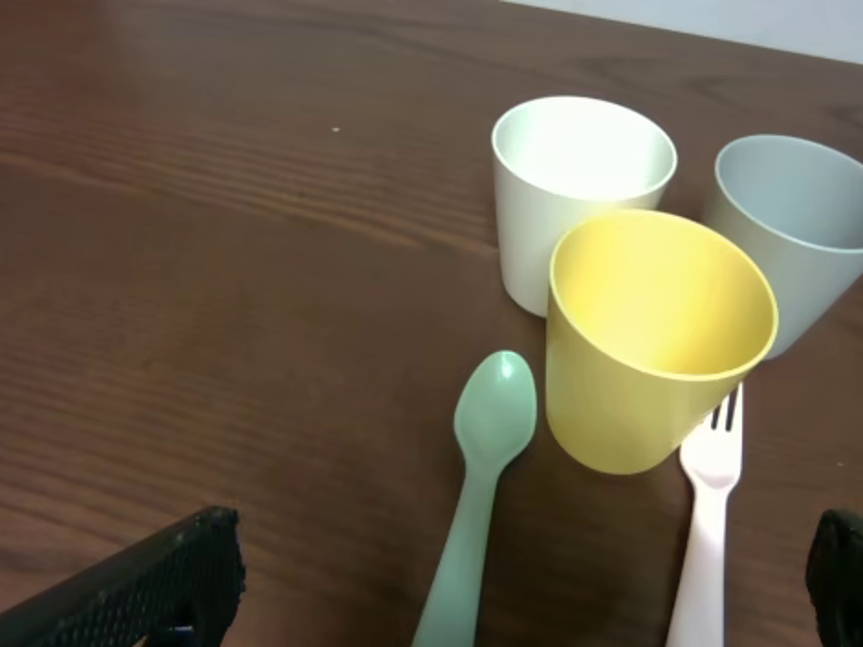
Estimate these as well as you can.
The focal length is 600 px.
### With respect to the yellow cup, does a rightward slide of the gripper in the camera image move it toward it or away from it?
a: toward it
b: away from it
a

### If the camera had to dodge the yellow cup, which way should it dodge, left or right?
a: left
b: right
a

